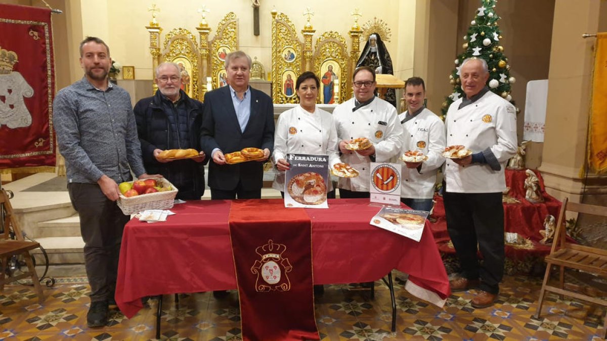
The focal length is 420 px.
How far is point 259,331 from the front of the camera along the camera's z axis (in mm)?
2553

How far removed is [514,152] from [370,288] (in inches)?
59.2

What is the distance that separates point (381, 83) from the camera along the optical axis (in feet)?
19.0

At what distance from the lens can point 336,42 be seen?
301 inches

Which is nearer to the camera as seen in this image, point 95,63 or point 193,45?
point 95,63

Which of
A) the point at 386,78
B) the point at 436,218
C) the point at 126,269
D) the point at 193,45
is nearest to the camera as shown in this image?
the point at 126,269

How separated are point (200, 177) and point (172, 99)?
638mm

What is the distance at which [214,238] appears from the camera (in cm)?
242

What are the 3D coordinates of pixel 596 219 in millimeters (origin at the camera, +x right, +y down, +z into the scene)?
(2925, 490, 4172)

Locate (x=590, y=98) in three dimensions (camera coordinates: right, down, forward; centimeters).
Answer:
(276, -69, 402)

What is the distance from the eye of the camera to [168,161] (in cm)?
295

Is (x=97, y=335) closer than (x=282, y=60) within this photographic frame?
Yes

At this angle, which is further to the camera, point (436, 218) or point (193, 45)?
point (193, 45)

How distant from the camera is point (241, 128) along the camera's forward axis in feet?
10.0

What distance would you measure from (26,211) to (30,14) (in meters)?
1.92

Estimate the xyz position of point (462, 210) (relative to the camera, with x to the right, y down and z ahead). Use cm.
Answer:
(129, 33, 339)

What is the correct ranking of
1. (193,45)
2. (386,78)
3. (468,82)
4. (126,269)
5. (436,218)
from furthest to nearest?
(193,45) > (386,78) > (436,218) > (468,82) > (126,269)

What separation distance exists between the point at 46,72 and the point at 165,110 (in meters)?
1.42

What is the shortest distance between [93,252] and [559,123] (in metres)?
4.58

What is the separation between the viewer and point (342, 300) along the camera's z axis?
10.7 feet

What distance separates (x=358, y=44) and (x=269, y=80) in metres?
1.73

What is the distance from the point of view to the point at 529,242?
4.04 m

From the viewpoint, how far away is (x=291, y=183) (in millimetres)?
2867
